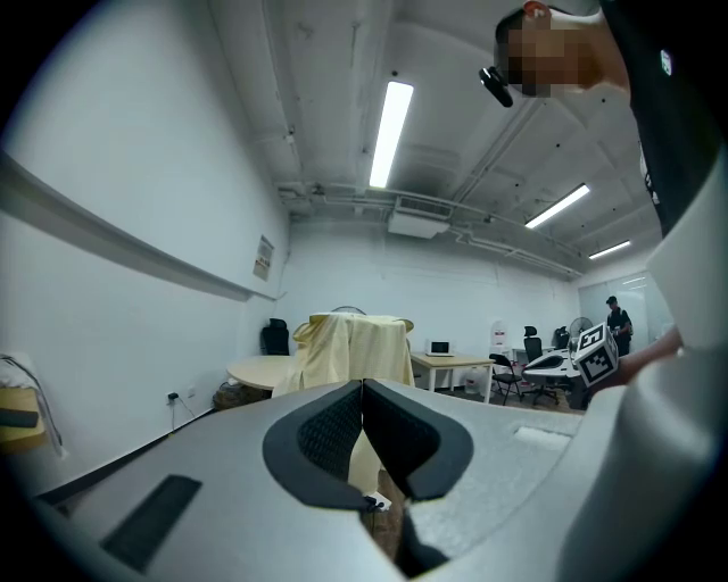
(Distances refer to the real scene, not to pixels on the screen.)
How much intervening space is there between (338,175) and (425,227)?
5.446 ft

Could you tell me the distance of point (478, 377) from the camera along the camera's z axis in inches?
101.66

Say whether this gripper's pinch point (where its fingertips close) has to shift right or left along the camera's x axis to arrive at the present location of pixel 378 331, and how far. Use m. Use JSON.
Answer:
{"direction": "right", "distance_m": 0.032}

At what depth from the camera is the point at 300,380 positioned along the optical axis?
470 millimetres

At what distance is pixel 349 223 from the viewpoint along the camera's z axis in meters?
3.134

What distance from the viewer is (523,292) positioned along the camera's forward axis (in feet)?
11.036

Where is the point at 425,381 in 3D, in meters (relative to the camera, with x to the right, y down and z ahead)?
(1.045, 1.529, 2.678)

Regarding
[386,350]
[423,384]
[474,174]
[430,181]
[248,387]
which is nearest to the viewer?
[386,350]

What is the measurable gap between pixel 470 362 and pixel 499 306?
6.907ft

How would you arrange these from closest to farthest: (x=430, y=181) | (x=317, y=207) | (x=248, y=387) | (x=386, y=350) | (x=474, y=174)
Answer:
(x=386, y=350), (x=248, y=387), (x=474, y=174), (x=430, y=181), (x=317, y=207)

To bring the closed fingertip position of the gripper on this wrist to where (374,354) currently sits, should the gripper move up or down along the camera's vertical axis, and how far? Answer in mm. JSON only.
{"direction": "down", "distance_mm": 131}

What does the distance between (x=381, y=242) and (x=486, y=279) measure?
2409 mm

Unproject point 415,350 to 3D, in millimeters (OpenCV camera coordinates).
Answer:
(885, 1018, 2862)

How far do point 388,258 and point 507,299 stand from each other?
292.9 centimetres

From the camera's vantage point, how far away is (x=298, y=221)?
3020 mm

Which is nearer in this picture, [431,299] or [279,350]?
[279,350]

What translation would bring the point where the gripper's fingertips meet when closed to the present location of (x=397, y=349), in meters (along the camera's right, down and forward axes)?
(0.101, 0.139, 0.448)

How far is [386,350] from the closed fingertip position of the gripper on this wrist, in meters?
0.431

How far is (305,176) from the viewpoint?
220.5cm

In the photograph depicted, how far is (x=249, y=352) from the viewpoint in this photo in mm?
2008

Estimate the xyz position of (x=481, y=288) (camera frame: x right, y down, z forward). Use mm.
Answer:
(2457, -97, 3225)

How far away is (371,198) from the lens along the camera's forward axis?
261.6cm

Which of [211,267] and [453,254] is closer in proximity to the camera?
[211,267]

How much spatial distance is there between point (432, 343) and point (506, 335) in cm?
204.8

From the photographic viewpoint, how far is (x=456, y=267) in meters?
3.235

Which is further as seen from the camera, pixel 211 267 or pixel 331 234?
pixel 331 234

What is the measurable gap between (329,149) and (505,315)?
4494mm
